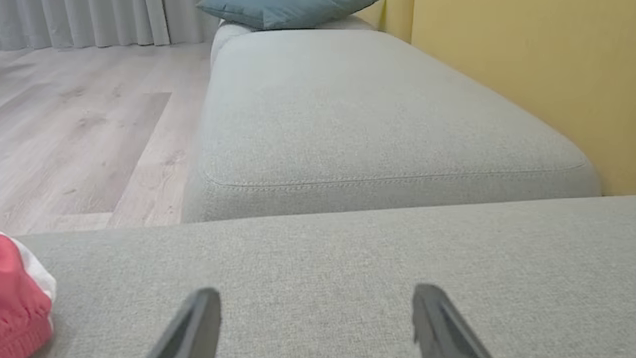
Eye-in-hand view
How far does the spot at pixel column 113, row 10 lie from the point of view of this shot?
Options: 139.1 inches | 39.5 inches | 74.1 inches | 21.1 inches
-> 139.1 inches
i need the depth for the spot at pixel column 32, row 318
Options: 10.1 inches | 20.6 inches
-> 10.1 inches
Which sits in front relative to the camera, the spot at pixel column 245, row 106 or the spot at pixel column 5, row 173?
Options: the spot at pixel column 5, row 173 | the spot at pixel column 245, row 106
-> the spot at pixel column 245, row 106
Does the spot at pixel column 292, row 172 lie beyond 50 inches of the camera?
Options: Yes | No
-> No
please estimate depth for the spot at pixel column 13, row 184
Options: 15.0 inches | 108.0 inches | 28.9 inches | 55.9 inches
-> 55.9 inches
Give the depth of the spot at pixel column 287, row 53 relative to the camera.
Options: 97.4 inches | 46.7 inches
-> 46.7 inches
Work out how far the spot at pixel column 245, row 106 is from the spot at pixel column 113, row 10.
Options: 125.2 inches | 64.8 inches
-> 125.2 inches
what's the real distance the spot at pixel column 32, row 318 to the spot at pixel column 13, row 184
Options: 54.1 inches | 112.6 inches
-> 54.1 inches
